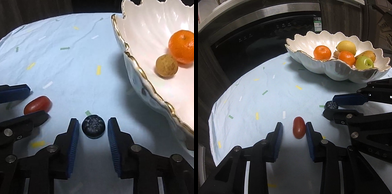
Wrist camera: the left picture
Let's figure out how wide the blueberry @ 93,126 is. Answer: 0.8 inches
So how far away from us is the white scalloped bowl @ 137,70 in this picture? Answer: 2.9 inches
Between the white scalloped bowl @ 137,70 and the blueberry @ 93,126, how far is it? Answer: 2.6 inches
